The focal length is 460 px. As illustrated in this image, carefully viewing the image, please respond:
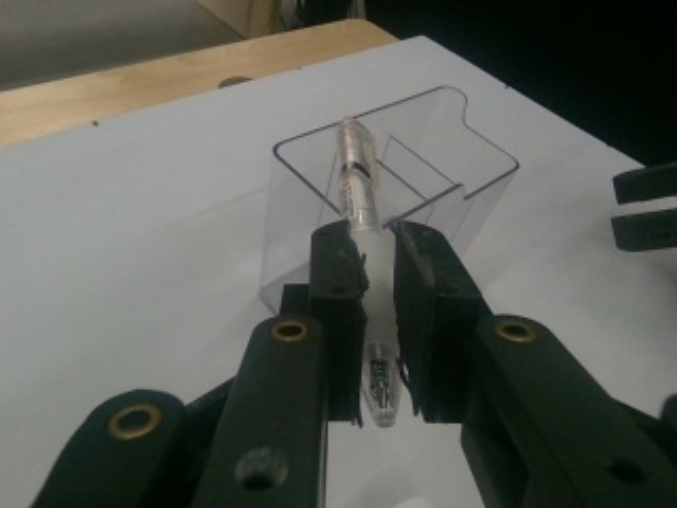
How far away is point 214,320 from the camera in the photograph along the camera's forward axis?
0.248 metres

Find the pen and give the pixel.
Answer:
(356,185)

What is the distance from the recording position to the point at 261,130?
0.371 m

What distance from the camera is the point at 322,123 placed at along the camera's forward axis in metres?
0.395

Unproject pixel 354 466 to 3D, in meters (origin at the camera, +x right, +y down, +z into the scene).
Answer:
(0.007, 0.098, 0.212)

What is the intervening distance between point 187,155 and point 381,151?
158mm

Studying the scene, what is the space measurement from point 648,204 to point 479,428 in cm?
41.1

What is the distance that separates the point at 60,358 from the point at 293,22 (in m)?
1.741

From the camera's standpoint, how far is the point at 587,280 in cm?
32.6

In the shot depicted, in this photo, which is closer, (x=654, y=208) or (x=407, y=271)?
(x=407, y=271)

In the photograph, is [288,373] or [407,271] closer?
[288,373]

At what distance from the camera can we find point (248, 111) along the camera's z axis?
0.386 meters

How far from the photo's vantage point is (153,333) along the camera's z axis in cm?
23.6

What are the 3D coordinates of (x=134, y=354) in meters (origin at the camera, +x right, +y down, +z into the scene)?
(-0.102, 0.050, 0.226)

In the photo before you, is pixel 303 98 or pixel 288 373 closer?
pixel 288 373

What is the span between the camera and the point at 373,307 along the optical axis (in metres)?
0.096

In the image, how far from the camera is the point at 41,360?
215mm

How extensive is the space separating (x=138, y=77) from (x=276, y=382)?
0.440 m
